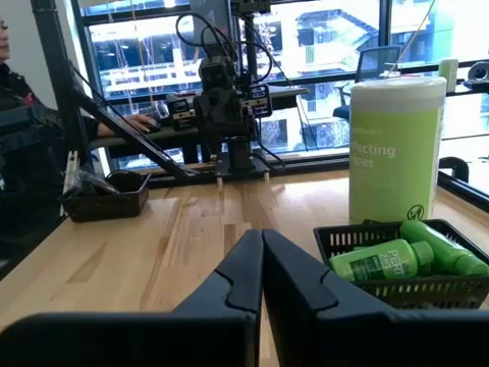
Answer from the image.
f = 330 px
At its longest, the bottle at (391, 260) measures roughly 3.8 inches.
